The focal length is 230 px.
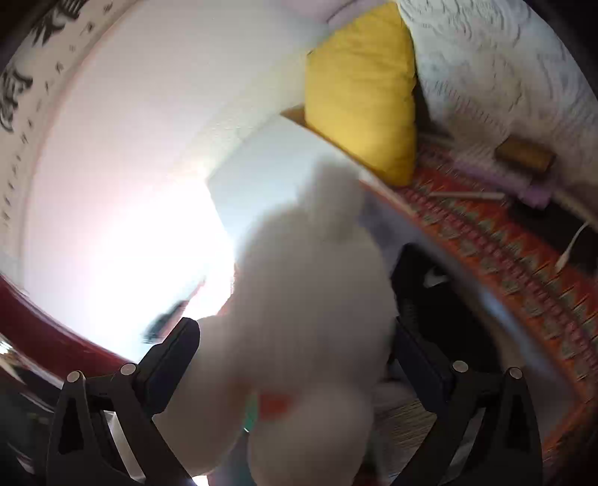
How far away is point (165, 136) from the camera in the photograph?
55.5cm

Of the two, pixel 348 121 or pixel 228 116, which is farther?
pixel 228 116

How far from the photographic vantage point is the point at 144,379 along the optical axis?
0.061m

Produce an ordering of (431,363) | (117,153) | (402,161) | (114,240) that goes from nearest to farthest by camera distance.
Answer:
1. (431,363)
2. (402,161)
3. (117,153)
4. (114,240)

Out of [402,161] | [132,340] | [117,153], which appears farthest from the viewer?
[132,340]

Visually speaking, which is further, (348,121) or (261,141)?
(261,141)

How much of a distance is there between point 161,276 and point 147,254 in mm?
113

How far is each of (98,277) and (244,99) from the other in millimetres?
888

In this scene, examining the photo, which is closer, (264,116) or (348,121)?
(348,121)

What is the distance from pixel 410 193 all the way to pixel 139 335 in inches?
49.29

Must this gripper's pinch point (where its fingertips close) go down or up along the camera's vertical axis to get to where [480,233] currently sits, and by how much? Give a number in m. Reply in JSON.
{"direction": "up", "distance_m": 0.069}

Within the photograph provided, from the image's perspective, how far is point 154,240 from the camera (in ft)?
2.372

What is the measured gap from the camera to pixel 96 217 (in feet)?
1.942

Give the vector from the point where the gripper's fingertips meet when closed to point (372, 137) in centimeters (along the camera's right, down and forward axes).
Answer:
(15.2, -25.6, 24.7)

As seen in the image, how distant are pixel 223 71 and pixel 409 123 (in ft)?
1.761

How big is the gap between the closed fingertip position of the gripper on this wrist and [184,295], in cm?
88.7

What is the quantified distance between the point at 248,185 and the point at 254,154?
12.1cm

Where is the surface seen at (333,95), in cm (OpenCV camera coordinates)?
(8.8, -33.9, 39.9)

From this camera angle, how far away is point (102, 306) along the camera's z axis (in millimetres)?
772

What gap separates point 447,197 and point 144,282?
1.018 metres

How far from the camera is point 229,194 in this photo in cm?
67.4

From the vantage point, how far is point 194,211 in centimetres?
72.0

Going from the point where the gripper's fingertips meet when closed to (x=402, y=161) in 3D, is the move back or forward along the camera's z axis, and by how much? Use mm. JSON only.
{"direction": "forward", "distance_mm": 262}

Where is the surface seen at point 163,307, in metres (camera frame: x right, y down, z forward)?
(-0.565, 0.239, 0.881)

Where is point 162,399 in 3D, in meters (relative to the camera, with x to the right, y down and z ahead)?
(-0.050, 0.057, 0.065)

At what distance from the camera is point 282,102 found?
1.981 feet

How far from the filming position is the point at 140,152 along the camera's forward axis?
55.2 cm
